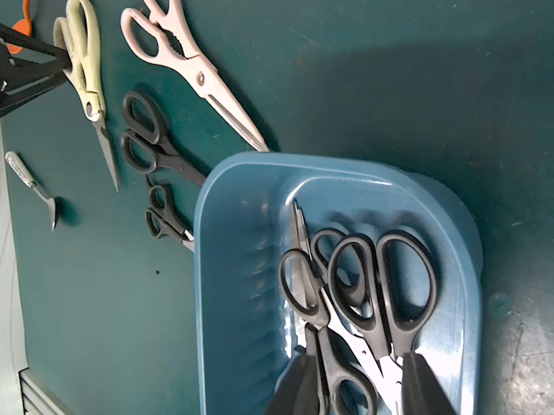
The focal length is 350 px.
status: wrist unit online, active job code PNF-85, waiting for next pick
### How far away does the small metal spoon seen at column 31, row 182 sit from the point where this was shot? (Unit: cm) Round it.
58

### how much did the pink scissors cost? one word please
unknown

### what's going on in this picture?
a blue plastic bin with black-handled scissors in it sits on a dark green surface, with more scissors and a small utensil lying around it and dark gripper fingers at the edge of the view.

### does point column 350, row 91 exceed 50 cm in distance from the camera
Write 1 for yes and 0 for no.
0

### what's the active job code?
it's PNF-85

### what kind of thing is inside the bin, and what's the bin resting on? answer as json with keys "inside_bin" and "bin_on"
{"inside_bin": "scissors", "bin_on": "green tabletop"}

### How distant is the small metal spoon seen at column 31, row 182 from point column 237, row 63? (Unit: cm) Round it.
44

